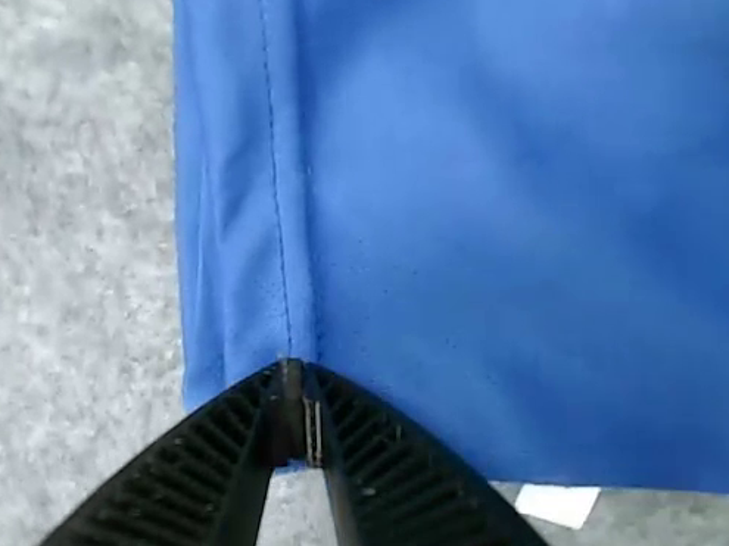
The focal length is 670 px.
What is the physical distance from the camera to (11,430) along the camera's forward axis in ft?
0.472

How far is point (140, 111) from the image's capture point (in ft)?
0.415

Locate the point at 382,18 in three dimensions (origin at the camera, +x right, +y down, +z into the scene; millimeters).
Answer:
(3, -42, 112)

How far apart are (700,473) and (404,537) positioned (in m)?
0.066

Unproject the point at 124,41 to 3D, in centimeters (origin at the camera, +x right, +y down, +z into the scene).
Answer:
(-4.5, -4.3, 12.4)

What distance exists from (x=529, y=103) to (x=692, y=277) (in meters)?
0.040

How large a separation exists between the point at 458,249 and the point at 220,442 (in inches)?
2.03

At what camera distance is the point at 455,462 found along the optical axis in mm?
99

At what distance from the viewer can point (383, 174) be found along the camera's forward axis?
11.7 centimetres

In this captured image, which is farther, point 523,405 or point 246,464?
point 523,405

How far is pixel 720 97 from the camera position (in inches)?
4.34

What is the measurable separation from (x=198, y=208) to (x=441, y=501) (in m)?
0.068

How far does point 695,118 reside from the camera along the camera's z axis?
0.365 feet

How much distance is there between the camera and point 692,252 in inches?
4.55

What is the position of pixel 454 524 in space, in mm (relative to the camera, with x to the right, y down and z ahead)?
(12, 32, 88)

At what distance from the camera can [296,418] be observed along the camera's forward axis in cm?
11.7

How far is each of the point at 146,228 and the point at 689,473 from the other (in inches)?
4.36

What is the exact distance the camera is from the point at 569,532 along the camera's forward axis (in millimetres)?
135

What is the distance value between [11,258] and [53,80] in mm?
38
